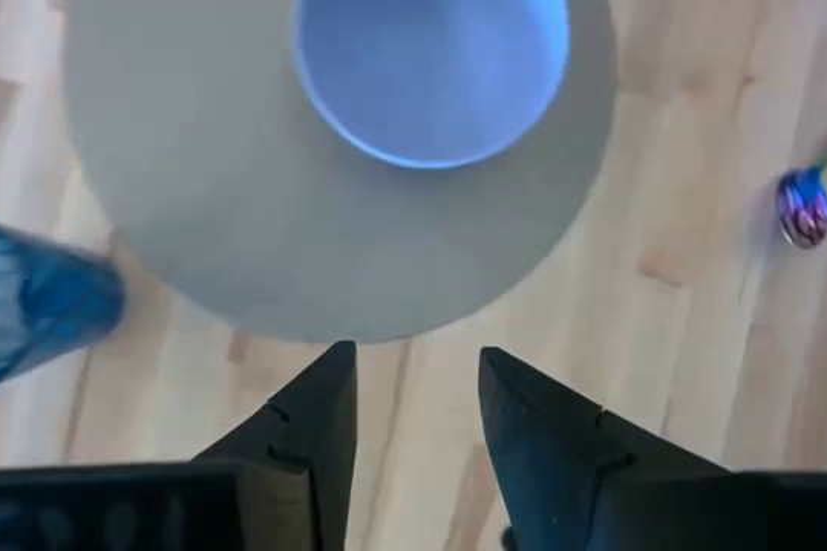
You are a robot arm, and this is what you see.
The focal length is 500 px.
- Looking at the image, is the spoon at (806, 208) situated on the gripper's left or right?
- right
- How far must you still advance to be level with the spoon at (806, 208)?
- 229 mm
